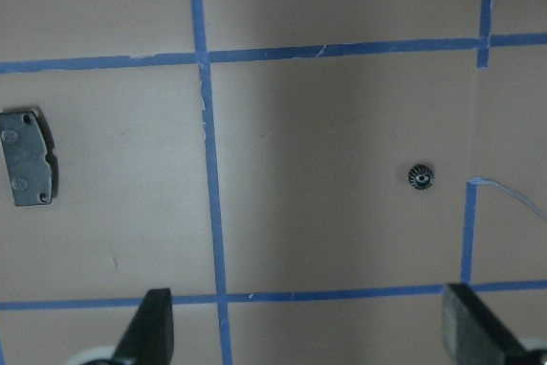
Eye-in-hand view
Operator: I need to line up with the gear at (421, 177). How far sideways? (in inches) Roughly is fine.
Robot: 5 inches right
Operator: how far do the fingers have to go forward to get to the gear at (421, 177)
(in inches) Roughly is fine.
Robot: 10 inches
